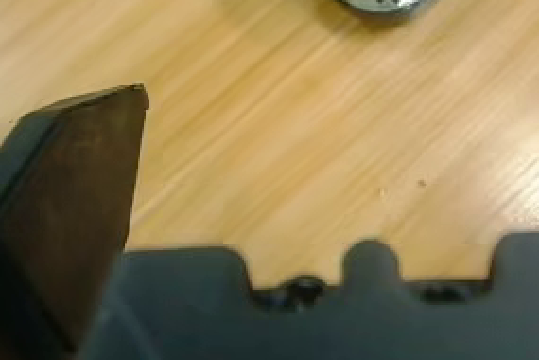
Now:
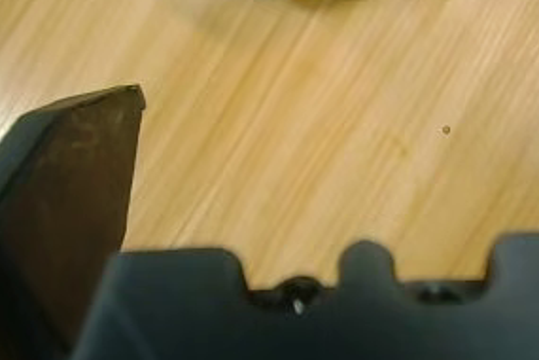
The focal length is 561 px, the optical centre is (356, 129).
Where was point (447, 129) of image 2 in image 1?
[423, 183]
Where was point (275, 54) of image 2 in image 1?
[285, 59]
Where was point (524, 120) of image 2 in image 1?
[494, 196]
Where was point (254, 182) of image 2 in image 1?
[229, 174]
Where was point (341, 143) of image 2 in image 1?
[324, 163]
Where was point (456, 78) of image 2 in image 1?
[446, 138]
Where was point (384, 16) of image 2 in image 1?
[398, 59]
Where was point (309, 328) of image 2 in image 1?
on the gripper
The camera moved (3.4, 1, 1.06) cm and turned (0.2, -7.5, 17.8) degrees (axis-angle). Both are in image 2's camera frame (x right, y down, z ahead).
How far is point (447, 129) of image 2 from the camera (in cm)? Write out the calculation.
Match in image 1: (423, 183)
Lens distortion: small
With the camera's turn undone = (423, 183) rotated by (-0.2, 7.5, -17.8) degrees = (512, 151)
Parallax in x = 512 − 447 = 65 px
Pixels from centre = 512 − 356 = 156 px
Depth = (focal length × move right − pixels from centre × move ahead) ÷ parallax = (561 × 3.4 − 156 × 1.06) ÷ 65 = (1907.4 − 165.36) ÷ 65 = 1742.04 ÷ 65 = 26.8 cm
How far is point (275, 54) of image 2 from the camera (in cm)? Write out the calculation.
Match in image 1: (285, 59)
Lens distortion: small
With the camera's turn undone = (285, 59) rotated by (-0.2, 7.5, -17.8) degrees = (340, 75)
Parallax in x = 340 − 275 = 65 px
Pixels from centre = 340 − 356 = -16 px
Depth = (focal length × move right − pixels from centre × move ahead) ÷ parallax = (561 × 3.4 − (-16) × 1.06) ÷ 65 = (1907.4 − (-16.96)) ÷ 65 = 1924.36 ÷ 65 = 29.6 cm
